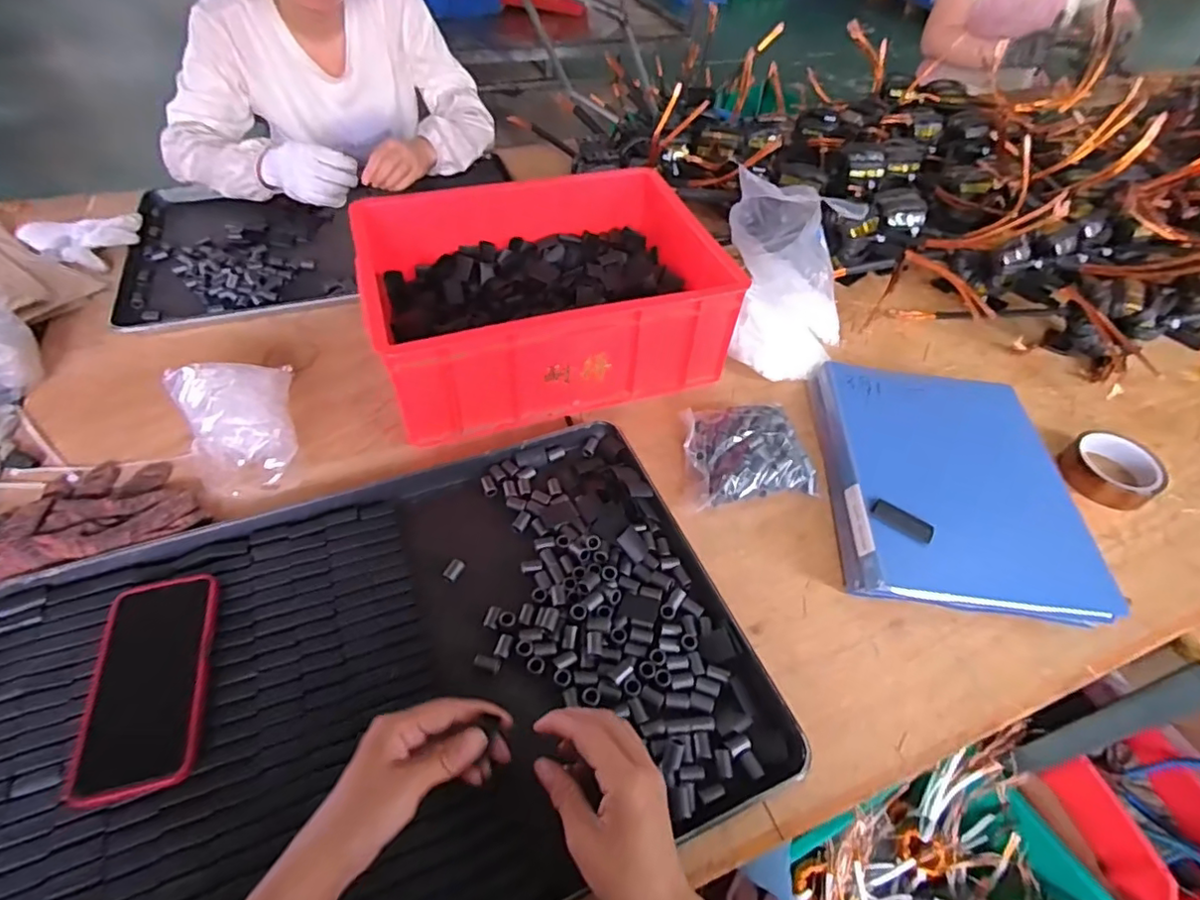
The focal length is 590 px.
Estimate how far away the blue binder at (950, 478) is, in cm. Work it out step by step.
Endpoints: (814, 374), (1127, 612)
True size: about 42.9 cm
Size in pixels = sqrt((1127 - 814)^2 + (612 - 374)^2) = 393 px
Distance from the camera = focal length * true size / size in pixels = 590 * 42.9 / 393 = 64.4 cm
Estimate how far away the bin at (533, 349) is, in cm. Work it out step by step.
Endpoints: (371, 345), (743, 269)
True size: about 46.8 cm
Size in pixels = sqrt((743 - 371)^2 + (345 - 269)^2) = 380 px
Distance from the camera = focal length * true size / size in pixels = 590 * 46.8 / 380 = 72.7 cm
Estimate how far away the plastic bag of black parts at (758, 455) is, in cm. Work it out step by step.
Endpoints: (684, 455), (809, 456)
True size: about 13.7 cm
Size in pixels = sqrt((809 - 684)^2 + (456 - 455)^2) = 125 px
Distance from the camera = focal length * true size / size in pixels = 590 * 13.7 / 125 = 64.7 cm
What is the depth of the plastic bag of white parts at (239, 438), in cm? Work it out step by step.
Endpoints: (163, 377), (292, 377)
True size: about 13.7 cm
Size in pixels = 292 - 163 = 129 px
Distance from the camera = focal length * true size / size in pixels = 590 * 13.7 / 129 = 62.7 cm
